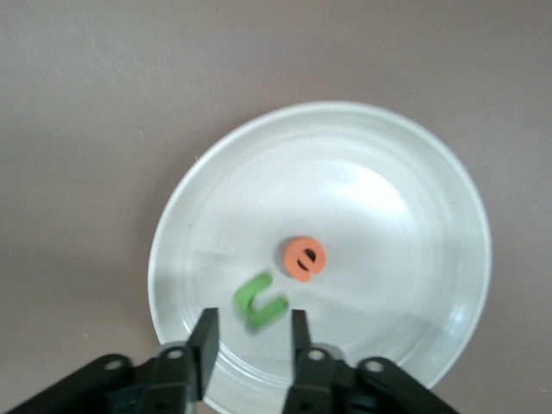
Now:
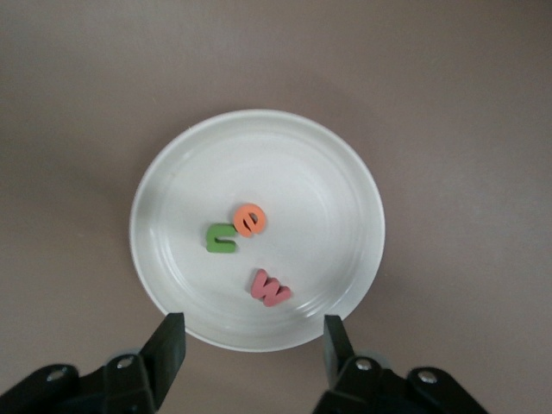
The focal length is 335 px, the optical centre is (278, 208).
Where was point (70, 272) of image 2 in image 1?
hidden
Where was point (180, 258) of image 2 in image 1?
[225, 331]
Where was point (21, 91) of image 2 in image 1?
out of view
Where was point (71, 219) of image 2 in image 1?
[71, 316]
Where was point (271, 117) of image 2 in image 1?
[303, 115]
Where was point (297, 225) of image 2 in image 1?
[366, 248]
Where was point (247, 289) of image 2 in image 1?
hidden
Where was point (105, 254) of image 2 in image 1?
[127, 350]
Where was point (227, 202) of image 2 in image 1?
[269, 242]
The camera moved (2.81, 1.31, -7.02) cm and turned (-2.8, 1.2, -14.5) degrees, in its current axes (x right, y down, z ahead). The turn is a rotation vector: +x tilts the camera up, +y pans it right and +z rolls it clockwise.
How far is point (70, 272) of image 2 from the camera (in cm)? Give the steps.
Same point in image 1: hidden, so can't triangulate
Depth ~ 28.4 cm
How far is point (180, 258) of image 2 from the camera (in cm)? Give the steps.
Same point in image 1: (225, 331)
Lens distortion: small
Corrected for the turn = (225, 331) rotated by (2.8, -1.2, 14.5) degrees = (192, 296)
Disparity in y = 296 - 258 = 38 px
Pixels from centre = 296 - 208 = 88 px
Depth = (focal length * move down - pixels from centre * move ahead) / disparity = (335 * 1.31 - 88 * (-7.02)) / 38 = (438.85 - (-617.76)) / 38 = 1056.61 / 38 = 27.8 cm
